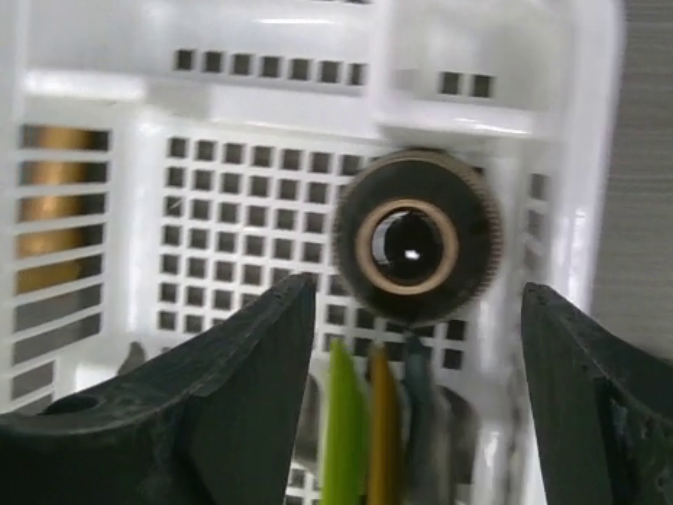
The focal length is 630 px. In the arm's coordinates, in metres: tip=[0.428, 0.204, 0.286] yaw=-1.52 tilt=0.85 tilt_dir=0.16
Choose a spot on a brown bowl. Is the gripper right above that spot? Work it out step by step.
Brown bowl: at (416, 220)
Going straight down, the gripper lands at: (465, 239)
Gap right in the picture ≈ -0.028 m
Gap up in the picture ≈ 0.009 m
Picture right, in the arm's axes = (cos(yaw), sin(yaw)) = (cos(-1.52), sin(-1.52)) = (0.051, -0.999)
Picture up, in the arm's axes = (-sin(yaw), cos(yaw)) = (0.999, 0.051)
Move = gap right × picture right + gap up × picture up = -0.028 × (0.051, -0.999) + 0.009 × (0.999, 0.051) = (0.008, 0.028) m
New position = tip + move = (0.428, 0.204) + (0.008, 0.028) = (0.436, 0.232) m
Length of the move = √(0.008² + 0.028²) = 0.029 m
Lined up (within 0.02 m)? 0.029 ≥ 0.02, so no
